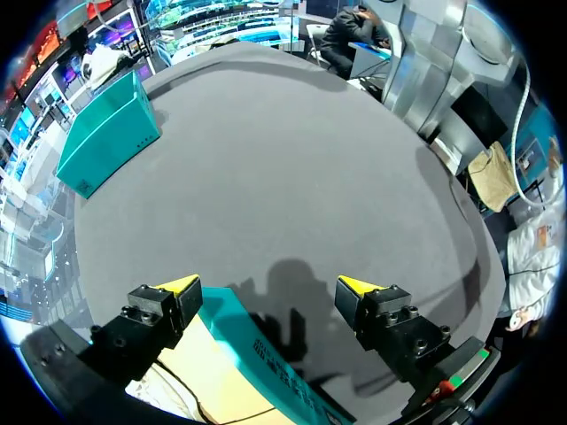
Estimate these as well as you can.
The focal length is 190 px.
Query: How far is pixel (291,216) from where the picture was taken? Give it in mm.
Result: 307
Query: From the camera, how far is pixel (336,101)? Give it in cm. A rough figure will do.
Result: 44
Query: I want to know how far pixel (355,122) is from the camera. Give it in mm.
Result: 404
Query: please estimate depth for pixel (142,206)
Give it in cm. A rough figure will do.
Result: 31
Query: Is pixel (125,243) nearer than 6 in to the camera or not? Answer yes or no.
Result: No
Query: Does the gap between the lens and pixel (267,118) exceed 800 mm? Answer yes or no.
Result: No
